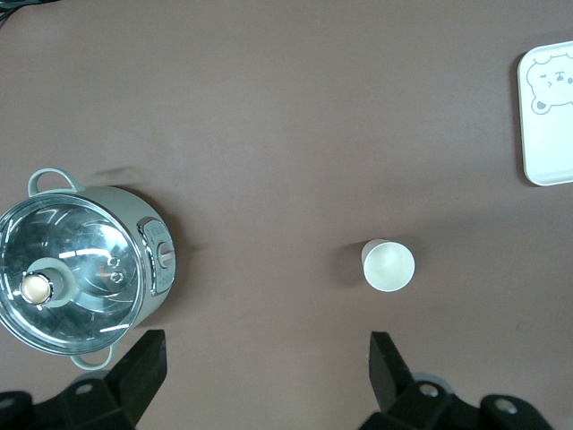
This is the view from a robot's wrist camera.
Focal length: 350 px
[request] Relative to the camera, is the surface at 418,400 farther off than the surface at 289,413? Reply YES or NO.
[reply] NO
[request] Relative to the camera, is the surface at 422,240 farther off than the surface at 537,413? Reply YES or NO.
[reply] YES
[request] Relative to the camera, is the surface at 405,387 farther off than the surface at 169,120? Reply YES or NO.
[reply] NO
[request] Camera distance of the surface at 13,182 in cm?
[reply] It's about 61.8 centimetres away.
